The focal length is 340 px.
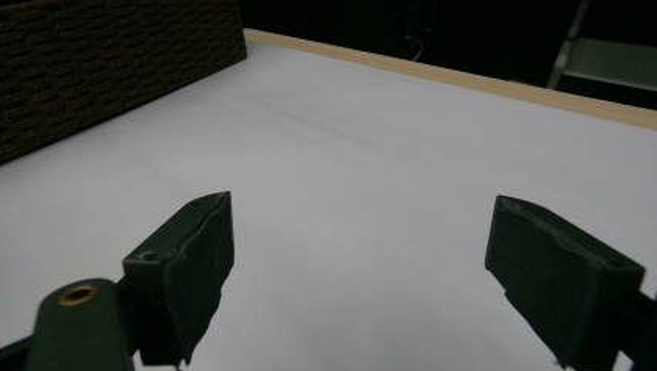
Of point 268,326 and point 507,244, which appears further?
point 268,326

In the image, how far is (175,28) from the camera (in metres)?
0.416

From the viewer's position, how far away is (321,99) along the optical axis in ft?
1.334

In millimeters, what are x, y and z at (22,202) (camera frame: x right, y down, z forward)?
(-268, 15, 295)

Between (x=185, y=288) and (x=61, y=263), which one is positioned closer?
(x=185, y=288)

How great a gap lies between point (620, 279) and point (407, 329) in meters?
0.144

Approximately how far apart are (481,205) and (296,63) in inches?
13.74

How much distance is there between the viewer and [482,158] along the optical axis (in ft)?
0.990

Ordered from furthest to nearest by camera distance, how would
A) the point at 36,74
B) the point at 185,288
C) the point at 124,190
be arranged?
the point at 36,74
the point at 124,190
the point at 185,288

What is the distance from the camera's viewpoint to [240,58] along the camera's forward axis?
511 mm

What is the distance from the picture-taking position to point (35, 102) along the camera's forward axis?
0.334m

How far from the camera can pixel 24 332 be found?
202 mm

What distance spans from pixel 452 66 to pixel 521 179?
1523 millimetres

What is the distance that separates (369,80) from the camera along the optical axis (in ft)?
1.437

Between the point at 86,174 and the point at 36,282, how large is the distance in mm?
123

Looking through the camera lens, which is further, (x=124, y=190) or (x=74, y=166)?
(x=74, y=166)

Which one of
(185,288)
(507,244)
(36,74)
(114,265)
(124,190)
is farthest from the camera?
(36,74)

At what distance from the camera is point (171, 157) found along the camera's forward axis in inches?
13.16

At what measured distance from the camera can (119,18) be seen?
36.2cm

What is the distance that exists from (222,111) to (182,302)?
36.2cm

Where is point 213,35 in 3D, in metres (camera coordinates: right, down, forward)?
(-0.156, -0.204, 0.460)

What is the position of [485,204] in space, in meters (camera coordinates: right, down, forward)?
(0.120, 0.014, 0.260)

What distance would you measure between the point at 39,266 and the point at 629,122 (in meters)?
0.558
